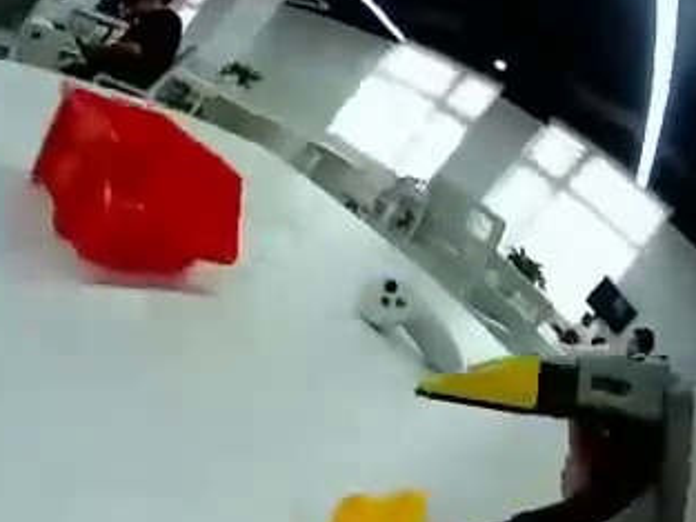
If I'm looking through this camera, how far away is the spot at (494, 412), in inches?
It's 20.2 inches away.
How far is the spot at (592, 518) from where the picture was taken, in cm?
Estimated at 17.4 centimeters.
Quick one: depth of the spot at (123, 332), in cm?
Roughly 22.3 centimeters from the viewpoint.
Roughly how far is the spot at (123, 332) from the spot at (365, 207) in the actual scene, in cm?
Around 454.5 centimeters, point to point.
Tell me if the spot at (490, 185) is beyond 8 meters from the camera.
No
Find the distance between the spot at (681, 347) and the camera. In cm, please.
Depth: 391.8 centimeters.
